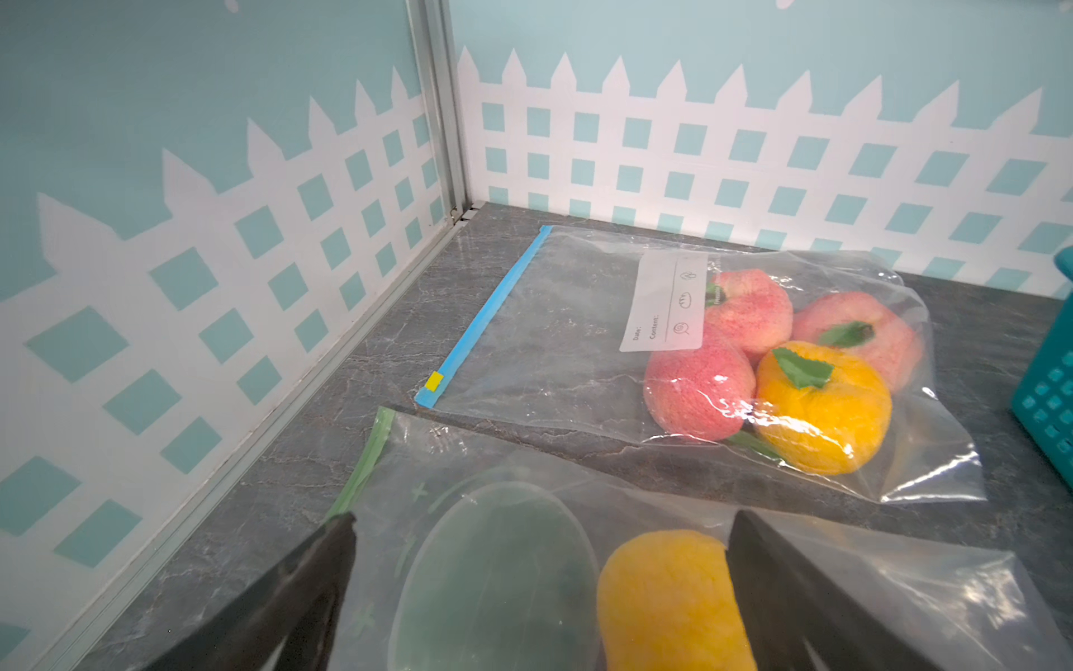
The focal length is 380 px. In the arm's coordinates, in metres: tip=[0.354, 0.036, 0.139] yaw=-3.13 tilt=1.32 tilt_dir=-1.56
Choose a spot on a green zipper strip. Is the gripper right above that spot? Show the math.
Green zipper strip: at (385, 415)
Going straight down, the gripper lands at: (544, 651)
Error right in the picture ≈ -0.111 m
Error up in the picture ≈ 0.121 m
Picture right, in the arm's axes = (cos(yaw), sin(yaw)) = (cos(-3.13), sin(-3.13)) = (-1.000, -0.012)
Picture up, in the arm's axes = (-sin(yaw), cos(yaw)) = (0.012, -1.000)
Move = error right * picture right + error up * picture up = -0.111 * (-1.000, -0.012) + 0.121 * (0.012, -1.000) = (0.112, -0.120) m
Target = tip + move = (0.354, 0.036) + (0.112, -0.120) = (0.466, -0.084) m
Distance to move = sqrt(0.112^2 + (-0.120)^2) = 0.164 m
Lined up (within 0.02 m)? 0.164 >= 0.02, so no
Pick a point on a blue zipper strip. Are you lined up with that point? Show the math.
Blue zipper strip: at (426, 397)
Going straight down, the gripper lands at: (544, 651)
Error right in the picture ≈ -0.085 m
Error up in the picture ≈ 0.139 m
Picture right, in the arm's axes = (cos(yaw), sin(yaw)) = (cos(-3.13), sin(-3.13)) = (-1.000, -0.012)
Picture up, in the arm's axes = (-sin(yaw), cos(yaw)) = (0.012, -1.000)
Move = error right * picture right + error up * picture up = -0.085 * (-1.000, -0.012) + 0.139 * (0.012, -1.000) = (0.087, -0.138) m
Target = tip + move = (0.354, 0.036) + (0.087, -0.138) = (0.441, -0.102) m
Distance to move = sqrt(0.087^2 + (-0.138)^2) = 0.163 m
Lined up (within 0.02 m)? 0.163 >= 0.02, so no
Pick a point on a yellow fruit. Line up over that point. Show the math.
Yellow fruit: at (825, 425)
Going straight down, the gripper lands at: (544, 651)
Error right in the picture ≈ 0.153 m
Error up in the picture ≈ 0.079 m
Picture right, in the arm's axes = (cos(yaw), sin(yaw)) = (cos(-3.13), sin(-3.13)) = (-1.000, -0.012)
Picture up, in the arm's axes = (-sin(yaw), cos(yaw)) = (0.012, -1.000)
Move = error right * picture right + error up * picture up = 0.153 * (-1.000, -0.012) + 0.079 * (0.012, -1.000) = (-0.152, -0.081) m
Target = tip + move = (0.354, 0.036) + (-0.152, -0.081) = (0.202, -0.045) m
Distance to move = sqrt((-0.152)^2 + (-0.081)^2) = 0.172 m
Already lined up (within 0.02 m)? 0.172 >= 0.02, so no
